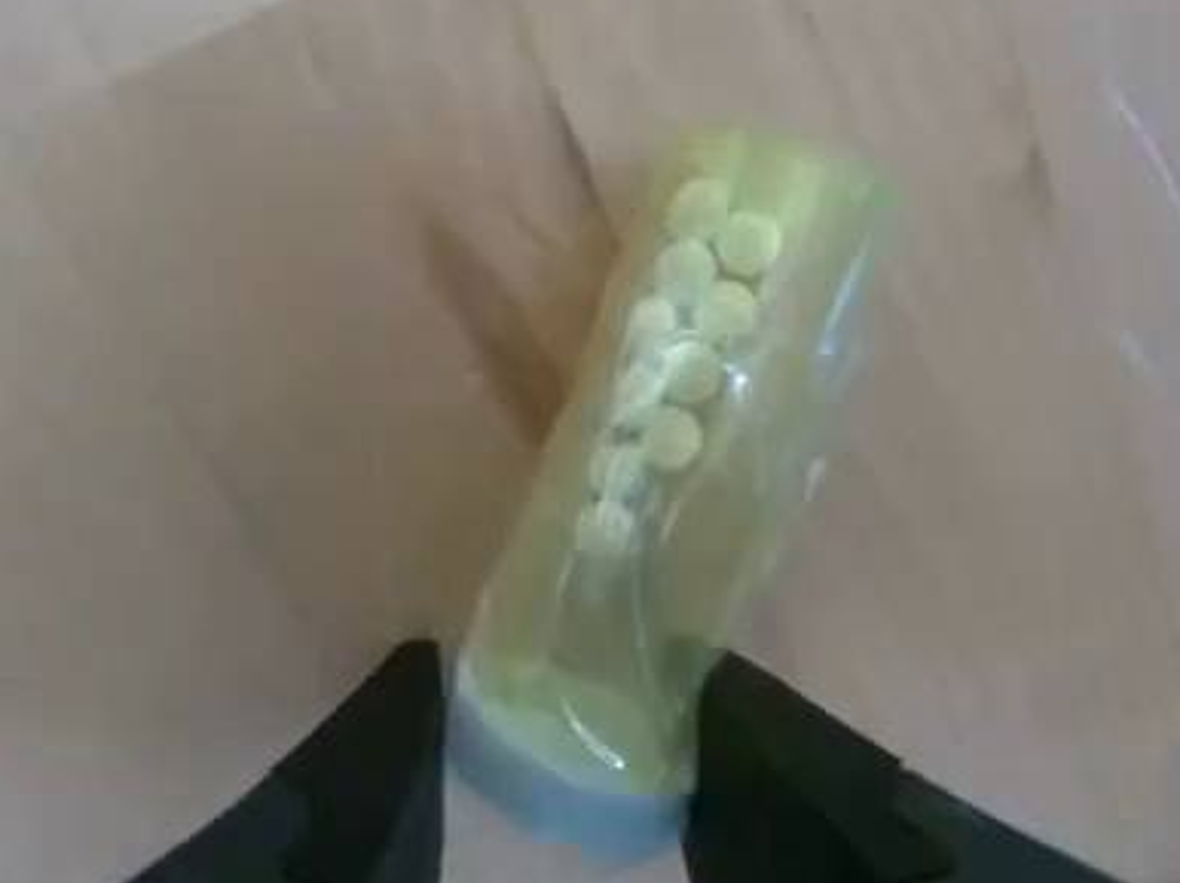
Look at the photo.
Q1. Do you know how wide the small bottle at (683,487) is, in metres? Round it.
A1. 0.03 m.

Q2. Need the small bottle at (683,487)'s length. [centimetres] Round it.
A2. 7 cm.

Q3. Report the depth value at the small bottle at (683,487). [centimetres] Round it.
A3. 10 cm.

